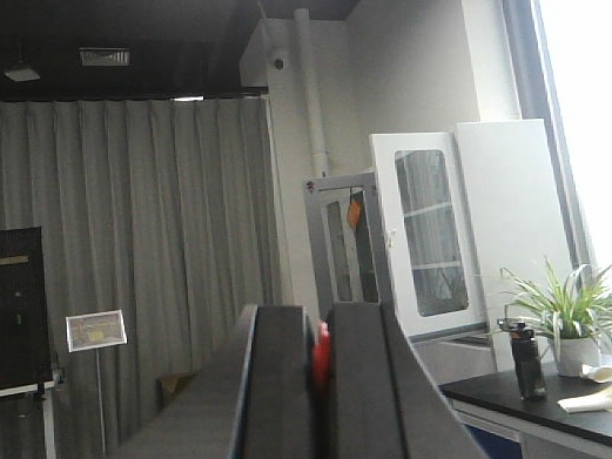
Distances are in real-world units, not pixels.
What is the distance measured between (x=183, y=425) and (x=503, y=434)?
1957 mm

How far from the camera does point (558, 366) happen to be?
202.8cm

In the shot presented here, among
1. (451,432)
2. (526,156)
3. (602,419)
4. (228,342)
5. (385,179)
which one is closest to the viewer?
(451,432)

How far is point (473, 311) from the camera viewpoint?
2.274m

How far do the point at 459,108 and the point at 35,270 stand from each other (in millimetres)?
2381

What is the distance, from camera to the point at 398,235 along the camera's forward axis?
7.155 ft

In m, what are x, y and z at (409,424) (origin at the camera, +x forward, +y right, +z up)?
(0.078, 0.014, -0.026)

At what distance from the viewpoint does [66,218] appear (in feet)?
12.279

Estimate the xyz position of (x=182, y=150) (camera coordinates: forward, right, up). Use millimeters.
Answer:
(4010, -855, 547)

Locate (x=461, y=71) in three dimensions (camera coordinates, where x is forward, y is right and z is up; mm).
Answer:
(3051, 828, 849)

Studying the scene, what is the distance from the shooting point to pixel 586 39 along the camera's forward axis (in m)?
2.666

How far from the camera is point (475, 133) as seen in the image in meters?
2.351

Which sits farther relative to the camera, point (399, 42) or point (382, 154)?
point (399, 42)

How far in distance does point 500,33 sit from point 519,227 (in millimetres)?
1246

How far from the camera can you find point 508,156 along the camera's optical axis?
93.87 inches

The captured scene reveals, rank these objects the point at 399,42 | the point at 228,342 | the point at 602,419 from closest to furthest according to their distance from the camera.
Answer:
1. the point at 228,342
2. the point at 602,419
3. the point at 399,42

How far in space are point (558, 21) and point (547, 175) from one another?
0.921m

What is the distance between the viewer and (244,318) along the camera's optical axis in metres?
0.107

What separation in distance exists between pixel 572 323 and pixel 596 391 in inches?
9.56

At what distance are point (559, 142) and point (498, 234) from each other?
2.785 ft

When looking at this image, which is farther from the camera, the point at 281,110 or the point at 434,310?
the point at 281,110

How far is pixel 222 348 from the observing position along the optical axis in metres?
0.097

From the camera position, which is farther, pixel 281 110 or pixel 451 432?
pixel 281 110
